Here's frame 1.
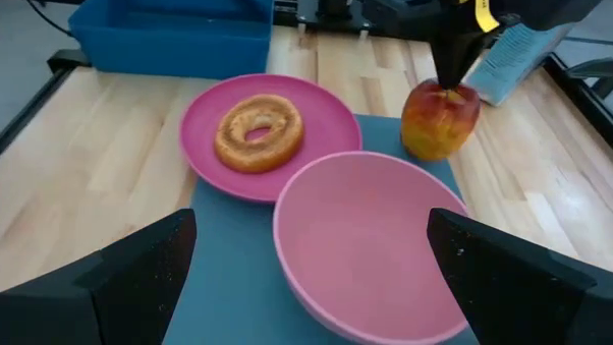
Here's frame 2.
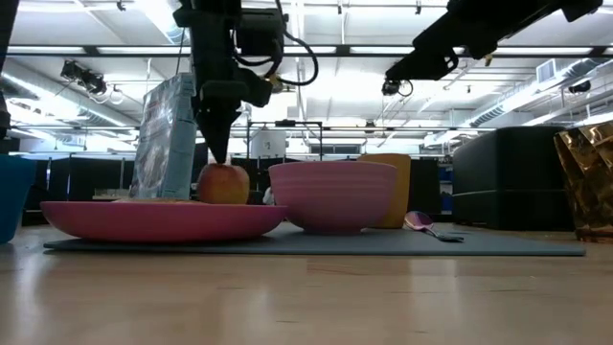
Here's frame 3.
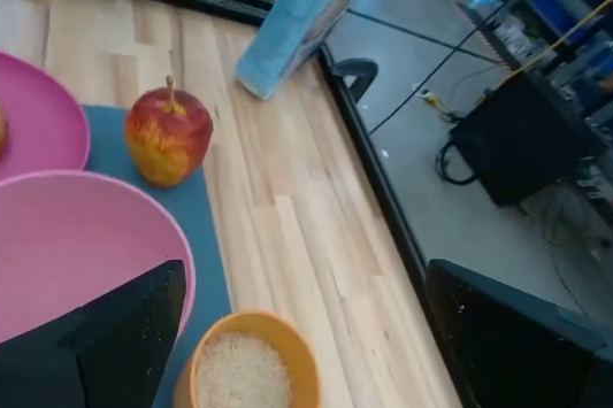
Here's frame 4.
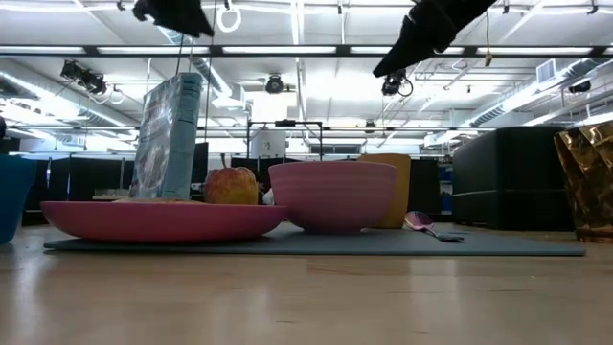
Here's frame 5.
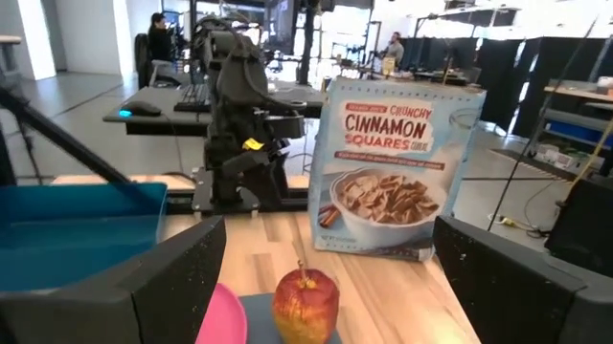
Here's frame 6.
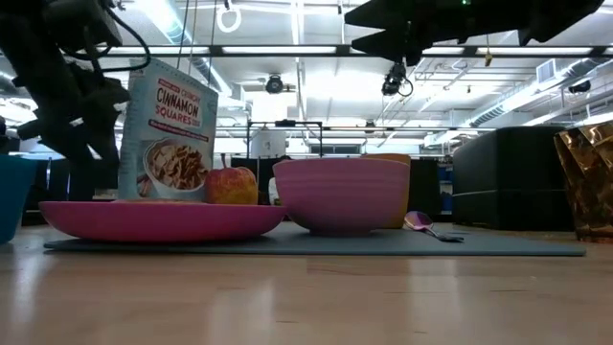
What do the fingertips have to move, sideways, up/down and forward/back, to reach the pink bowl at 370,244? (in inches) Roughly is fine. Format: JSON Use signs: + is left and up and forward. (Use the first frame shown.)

{"left_in": -2, "up_in": -4, "forward_in": 6}

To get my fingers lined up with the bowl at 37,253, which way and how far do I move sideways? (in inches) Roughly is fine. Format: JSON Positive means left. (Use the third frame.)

{"left_in": 7}

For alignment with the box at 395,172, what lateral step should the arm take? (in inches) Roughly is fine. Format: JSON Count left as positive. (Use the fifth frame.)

{"left_in": -5}

